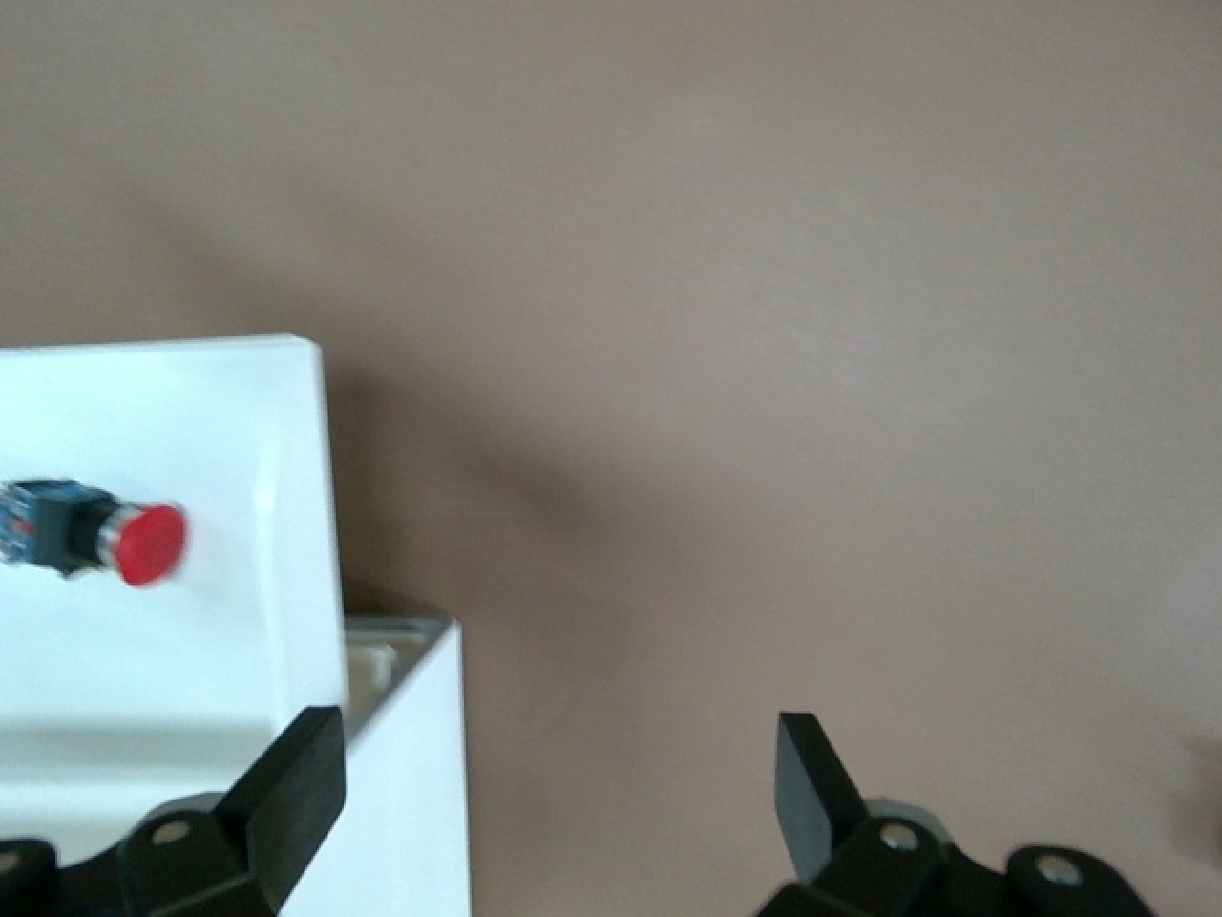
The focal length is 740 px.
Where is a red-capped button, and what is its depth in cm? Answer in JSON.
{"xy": [149, 543], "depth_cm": 33.6}
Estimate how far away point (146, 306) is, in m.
0.490
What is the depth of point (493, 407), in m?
0.479
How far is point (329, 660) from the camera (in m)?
0.372
